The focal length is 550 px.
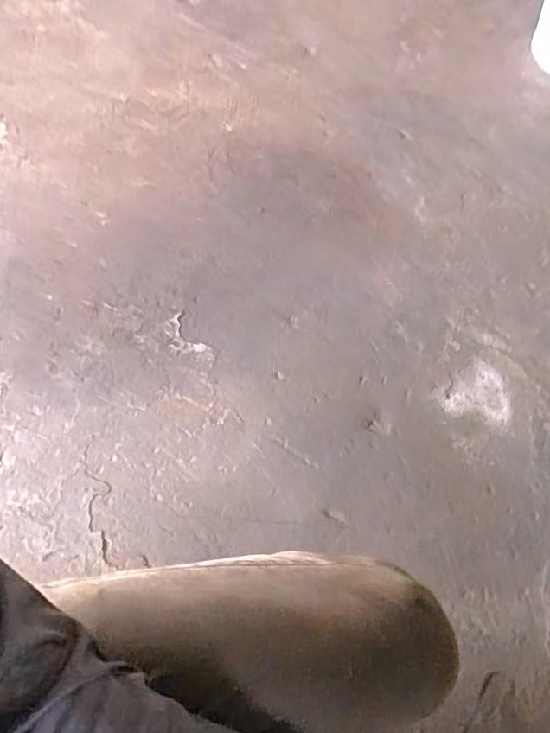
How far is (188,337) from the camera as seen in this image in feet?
2.975

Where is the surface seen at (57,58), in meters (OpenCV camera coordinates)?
(-0.431, -0.608, 1.361)

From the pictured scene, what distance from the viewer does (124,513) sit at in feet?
2.439

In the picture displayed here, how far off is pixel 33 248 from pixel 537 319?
0.843 metres

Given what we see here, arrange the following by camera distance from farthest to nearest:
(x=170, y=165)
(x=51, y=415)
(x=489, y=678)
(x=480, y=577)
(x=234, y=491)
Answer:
(x=170, y=165) → (x=51, y=415) → (x=234, y=491) → (x=480, y=577) → (x=489, y=678)

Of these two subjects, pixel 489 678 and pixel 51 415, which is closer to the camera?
pixel 489 678

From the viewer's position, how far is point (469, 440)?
777mm

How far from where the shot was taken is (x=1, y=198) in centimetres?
111.0

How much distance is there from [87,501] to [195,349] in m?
0.279

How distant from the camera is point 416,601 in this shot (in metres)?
0.367

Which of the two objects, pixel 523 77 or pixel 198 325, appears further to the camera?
pixel 523 77

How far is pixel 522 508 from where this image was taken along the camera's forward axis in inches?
27.85

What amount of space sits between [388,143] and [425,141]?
0.073 meters

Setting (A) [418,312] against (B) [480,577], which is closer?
(B) [480,577]

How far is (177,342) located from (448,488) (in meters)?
0.468

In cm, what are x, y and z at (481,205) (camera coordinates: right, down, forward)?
(37.8, -28.1, 103.4)

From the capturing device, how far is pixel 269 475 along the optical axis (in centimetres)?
75.8

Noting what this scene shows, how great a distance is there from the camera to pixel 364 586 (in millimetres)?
378

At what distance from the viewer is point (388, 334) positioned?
88.3cm

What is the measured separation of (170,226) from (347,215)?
12.15 inches

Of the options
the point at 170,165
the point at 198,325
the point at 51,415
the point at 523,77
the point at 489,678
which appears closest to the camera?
the point at 489,678

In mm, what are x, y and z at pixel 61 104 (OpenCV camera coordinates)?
(-395, -480, 1249)

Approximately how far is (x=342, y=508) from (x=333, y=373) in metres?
0.218
